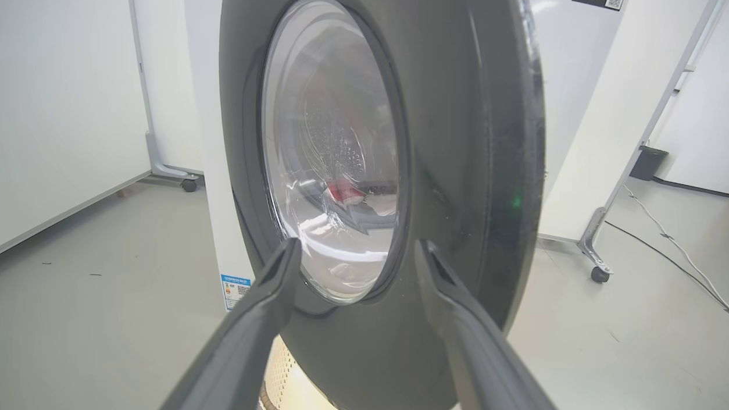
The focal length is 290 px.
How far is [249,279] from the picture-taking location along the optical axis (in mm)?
576

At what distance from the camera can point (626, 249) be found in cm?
123.9

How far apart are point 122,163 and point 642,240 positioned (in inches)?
91.08

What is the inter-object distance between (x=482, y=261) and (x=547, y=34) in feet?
1.28

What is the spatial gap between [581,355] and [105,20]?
1.66m

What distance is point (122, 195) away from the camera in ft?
3.53

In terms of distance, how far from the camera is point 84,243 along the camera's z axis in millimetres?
798

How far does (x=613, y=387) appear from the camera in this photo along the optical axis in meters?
0.59

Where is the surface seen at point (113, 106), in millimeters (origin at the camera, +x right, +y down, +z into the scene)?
(-862, -339, 954)

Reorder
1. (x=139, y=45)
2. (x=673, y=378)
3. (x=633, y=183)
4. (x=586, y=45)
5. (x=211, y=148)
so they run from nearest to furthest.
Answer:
(x=586, y=45), (x=211, y=148), (x=673, y=378), (x=139, y=45), (x=633, y=183)

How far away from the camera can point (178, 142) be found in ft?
3.85

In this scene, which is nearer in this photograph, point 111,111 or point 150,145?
point 111,111

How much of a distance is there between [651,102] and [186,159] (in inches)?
66.60

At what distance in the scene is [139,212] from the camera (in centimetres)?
99.0

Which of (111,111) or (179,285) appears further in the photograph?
(111,111)

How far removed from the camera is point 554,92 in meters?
0.38

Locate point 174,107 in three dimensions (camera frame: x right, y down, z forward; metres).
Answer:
(-0.740, -0.379, 1.107)
